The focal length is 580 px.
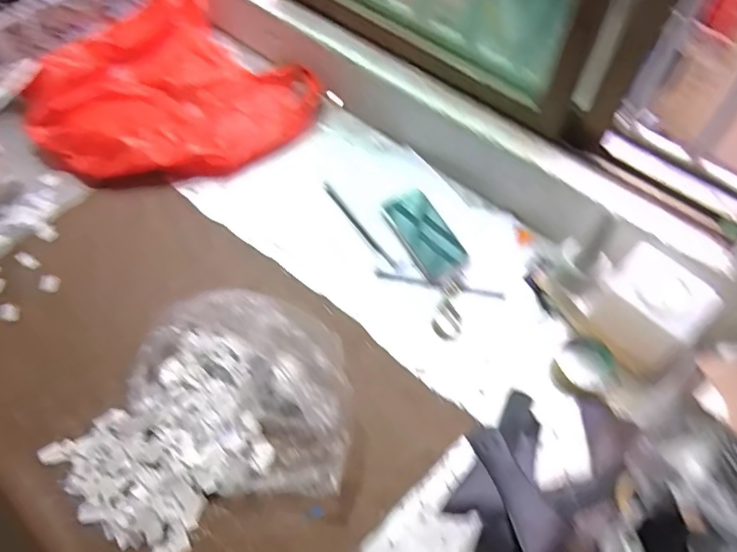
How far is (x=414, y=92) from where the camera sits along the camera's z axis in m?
0.97

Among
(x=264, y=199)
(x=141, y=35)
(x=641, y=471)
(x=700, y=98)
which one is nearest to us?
(x=641, y=471)

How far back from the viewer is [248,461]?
2.327ft

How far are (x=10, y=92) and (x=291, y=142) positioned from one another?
51.7 centimetres

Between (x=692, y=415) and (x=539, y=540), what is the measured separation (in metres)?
0.23

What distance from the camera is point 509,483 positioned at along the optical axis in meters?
0.73

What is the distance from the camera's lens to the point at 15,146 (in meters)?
1.00

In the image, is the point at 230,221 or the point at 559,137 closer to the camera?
the point at 559,137

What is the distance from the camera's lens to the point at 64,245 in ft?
2.95

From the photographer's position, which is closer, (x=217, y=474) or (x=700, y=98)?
(x=217, y=474)

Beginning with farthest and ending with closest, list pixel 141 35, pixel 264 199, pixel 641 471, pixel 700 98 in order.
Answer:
pixel 141 35 > pixel 264 199 > pixel 700 98 > pixel 641 471

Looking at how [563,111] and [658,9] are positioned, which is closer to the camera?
[658,9]

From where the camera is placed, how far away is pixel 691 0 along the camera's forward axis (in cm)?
76.5

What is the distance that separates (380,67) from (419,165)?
186 mm

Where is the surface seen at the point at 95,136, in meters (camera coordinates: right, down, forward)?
(-0.452, -0.231, 0.943)

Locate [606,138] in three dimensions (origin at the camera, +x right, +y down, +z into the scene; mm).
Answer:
(355, -206, 874)

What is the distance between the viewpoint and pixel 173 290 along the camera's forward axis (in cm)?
86.0

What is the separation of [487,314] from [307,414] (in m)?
0.32

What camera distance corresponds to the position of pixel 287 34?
42.15 inches

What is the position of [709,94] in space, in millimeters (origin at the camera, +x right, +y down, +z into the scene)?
(480, -256, 828)

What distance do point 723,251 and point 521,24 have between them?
0.47m

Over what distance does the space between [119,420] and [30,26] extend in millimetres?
787

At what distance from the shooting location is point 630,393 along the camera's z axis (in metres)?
0.78
